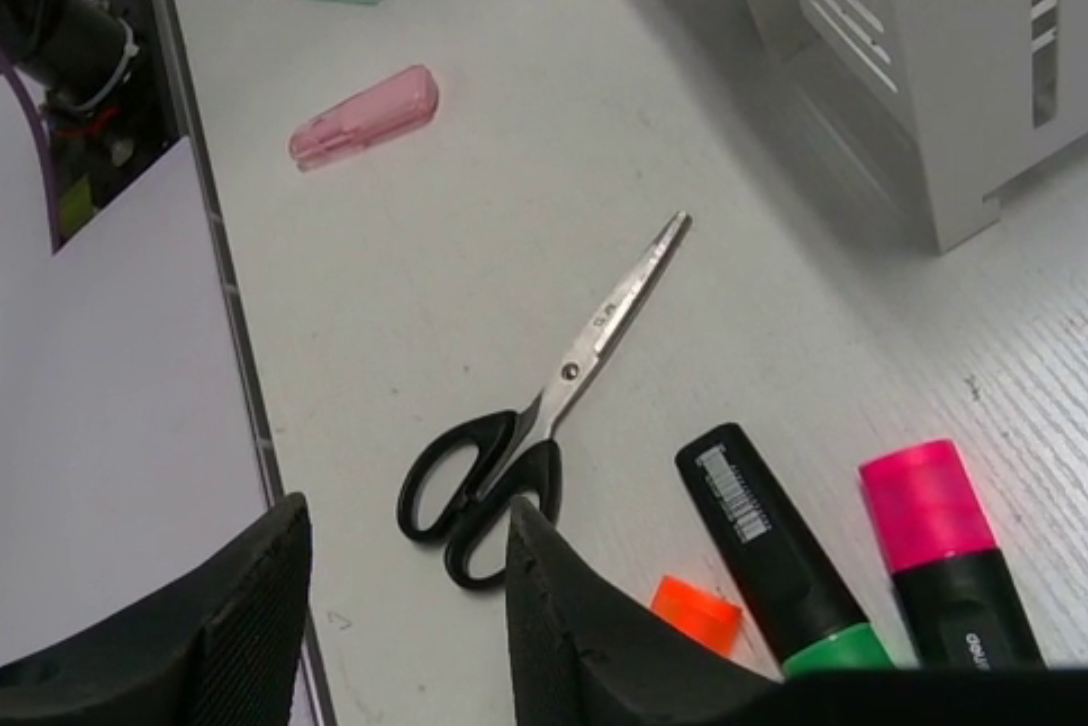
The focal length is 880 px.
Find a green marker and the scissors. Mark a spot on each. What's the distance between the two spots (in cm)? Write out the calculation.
Green marker: pixel (810, 619), depth ~ 24.7 cm
Scissors: pixel (515, 464), depth ~ 32.4 cm
Gap across the image ~ 8.7 cm
Depth gap = 32.4 - 24.7 = 7.7 cm
Total distance = sqrt(gap across the image**2 + depth gap**2) = sqrt(8.7**2 + 7.7**2) = 11.6 cm
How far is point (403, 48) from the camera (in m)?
0.440
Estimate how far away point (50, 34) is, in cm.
51.3
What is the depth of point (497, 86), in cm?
39.7
